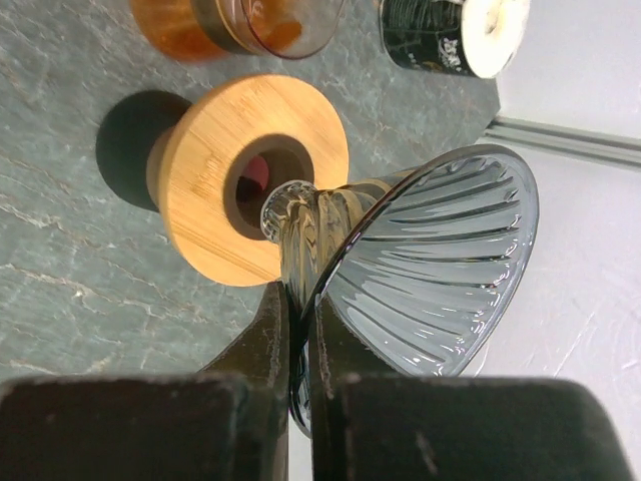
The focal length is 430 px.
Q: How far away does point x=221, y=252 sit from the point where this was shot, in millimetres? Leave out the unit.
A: 232
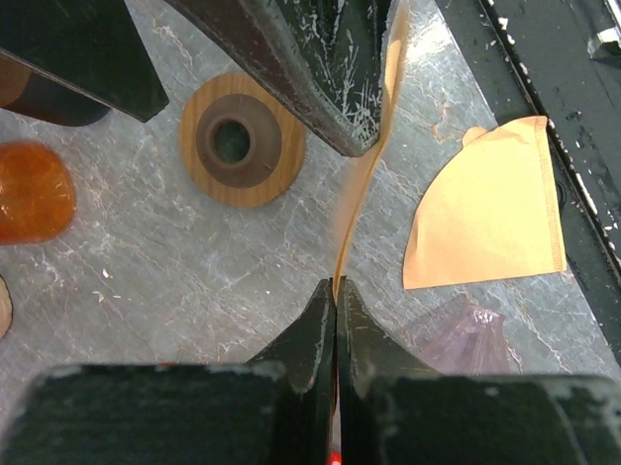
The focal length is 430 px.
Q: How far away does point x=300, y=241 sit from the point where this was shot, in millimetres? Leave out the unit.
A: 345
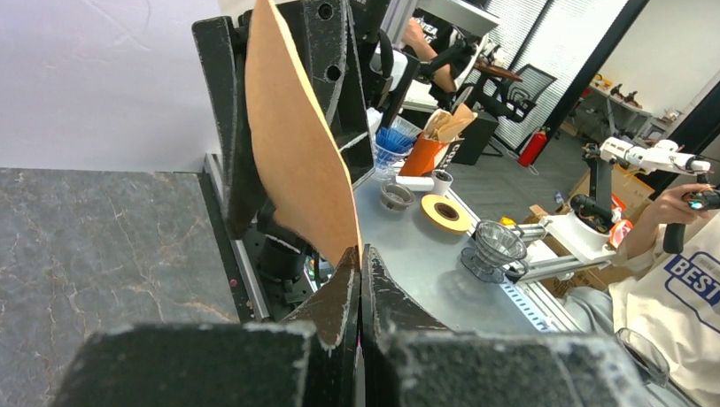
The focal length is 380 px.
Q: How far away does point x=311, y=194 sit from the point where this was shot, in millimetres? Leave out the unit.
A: 151
